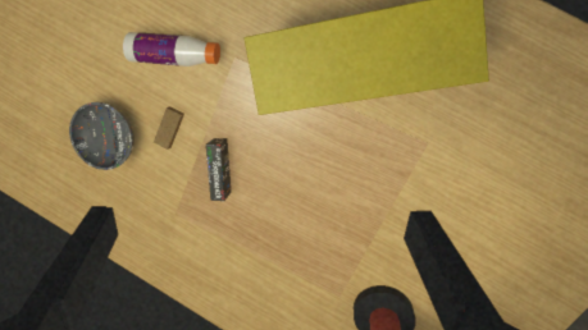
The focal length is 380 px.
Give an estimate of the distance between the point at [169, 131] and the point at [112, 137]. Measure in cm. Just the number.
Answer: 10.6
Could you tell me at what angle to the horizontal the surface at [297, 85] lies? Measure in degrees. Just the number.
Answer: 0
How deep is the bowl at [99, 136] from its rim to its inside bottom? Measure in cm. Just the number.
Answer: 2.5
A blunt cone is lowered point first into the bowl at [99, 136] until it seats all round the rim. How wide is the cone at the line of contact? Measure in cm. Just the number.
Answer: 10.1
